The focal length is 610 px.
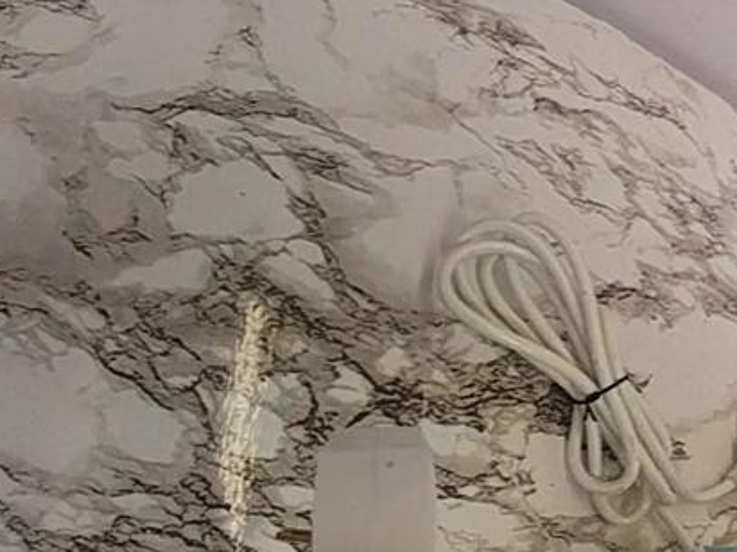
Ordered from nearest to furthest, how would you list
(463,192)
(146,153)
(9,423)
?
(9,423) < (146,153) < (463,192)

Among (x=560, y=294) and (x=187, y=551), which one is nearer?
(x=187, y=551)

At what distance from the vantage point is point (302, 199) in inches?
10.71

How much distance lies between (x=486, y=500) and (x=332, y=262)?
129 millimetres

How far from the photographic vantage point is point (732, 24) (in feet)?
1.33

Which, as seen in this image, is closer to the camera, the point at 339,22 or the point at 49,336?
the point at 49,336

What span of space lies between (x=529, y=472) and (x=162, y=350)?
0.18 metres

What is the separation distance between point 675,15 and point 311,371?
402mm

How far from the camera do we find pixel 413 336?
0.27 m

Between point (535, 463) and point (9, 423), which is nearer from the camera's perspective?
point (9, 423)

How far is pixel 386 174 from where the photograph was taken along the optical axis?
29.4 centimetres

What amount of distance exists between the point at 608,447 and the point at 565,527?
5.1 centimetres

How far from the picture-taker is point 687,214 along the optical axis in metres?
0.39

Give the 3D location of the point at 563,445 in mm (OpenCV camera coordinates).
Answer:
(98, 85, 286)

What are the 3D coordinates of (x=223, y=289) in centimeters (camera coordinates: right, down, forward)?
(-6.0, 0.6, 24.5)

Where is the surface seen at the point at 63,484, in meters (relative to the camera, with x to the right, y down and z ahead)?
(-0.113, 0.077, 0.197)

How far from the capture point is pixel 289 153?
277mm

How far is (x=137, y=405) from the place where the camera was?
0.22 metres

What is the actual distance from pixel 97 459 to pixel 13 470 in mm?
33

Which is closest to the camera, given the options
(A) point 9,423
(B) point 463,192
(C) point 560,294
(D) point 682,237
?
(A) point 9,423

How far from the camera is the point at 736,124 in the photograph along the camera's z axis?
46.6 cm

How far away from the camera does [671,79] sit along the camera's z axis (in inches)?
17.33

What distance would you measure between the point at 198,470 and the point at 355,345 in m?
0.09
